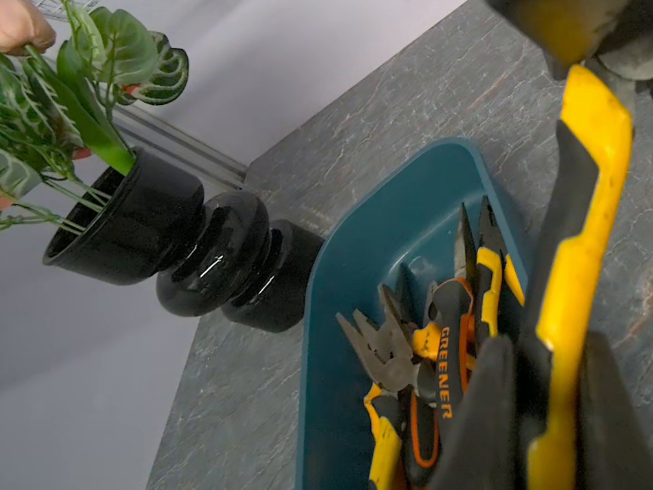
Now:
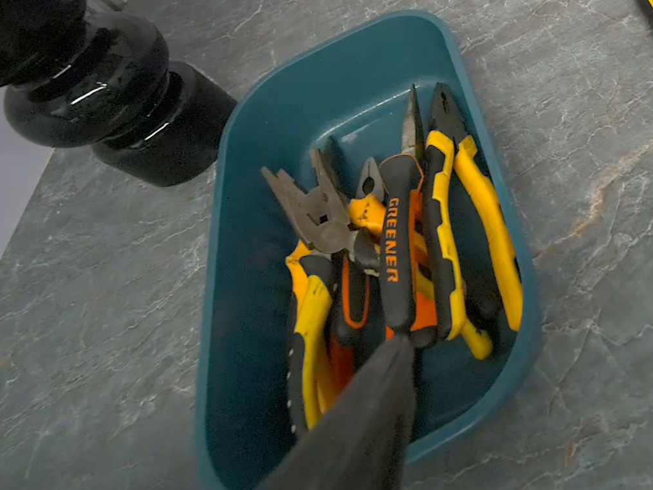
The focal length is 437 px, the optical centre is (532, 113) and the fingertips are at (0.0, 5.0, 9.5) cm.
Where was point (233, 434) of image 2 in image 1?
out of view
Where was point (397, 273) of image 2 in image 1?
[450, 408]
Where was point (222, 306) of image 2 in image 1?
[314, 454]
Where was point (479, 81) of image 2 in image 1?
[522, 185]
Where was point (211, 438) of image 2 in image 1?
out of view
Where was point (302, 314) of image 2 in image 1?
[375, 459]
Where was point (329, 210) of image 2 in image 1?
[394, 346]
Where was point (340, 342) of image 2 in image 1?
[414, 483]
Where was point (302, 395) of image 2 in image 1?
out of view
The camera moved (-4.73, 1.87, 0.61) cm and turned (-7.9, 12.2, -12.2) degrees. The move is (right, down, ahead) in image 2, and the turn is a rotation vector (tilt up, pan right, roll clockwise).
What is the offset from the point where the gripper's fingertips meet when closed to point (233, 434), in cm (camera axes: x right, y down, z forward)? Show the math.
In image 1: out of view, so can't triangulate
Estimated depth ≈ 19.9 cm
Right of the camera ≈ -13.6 cm
Down from the camera ≈ 13.7 cm
Offset = (right, down, depth) - fingertips = (-13.6, 13.7, 19.9) - (0.0, 5.0, 9.5) = (-13.6, 8.7, 10.4) cm
Between the fingers? no
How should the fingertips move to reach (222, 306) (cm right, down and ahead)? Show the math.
In image 1: (314, 454)
Lens distortion: small
Without the rotation = (314, 454) rotated by (7.9, -12.2, 12.2) degrees = (141, 345)
Parallax in x = 141 - 222 = -81 px
Pixels from centre = 141 - 532 = -391 px
Depth = (focal length * move right - pixels from centre * move ahead) / parallax = (437 * (-4.73) - (-391) * 0.61) / (-81) = (-2067.01 - (-238.51)) / (-81) = -1828.5 / (-81) = 22.6 cm
Right of the camera ≈ -16.1 cm
Down from the camera ≈ 9.4 cm
Offset = (right, down, depth) - fingertips = (-16.1, 9.4, 22.6) - (0.0, 5.0, 9.5) = (-16.1, 4.4, 13.1) cm
Between the fingers? no
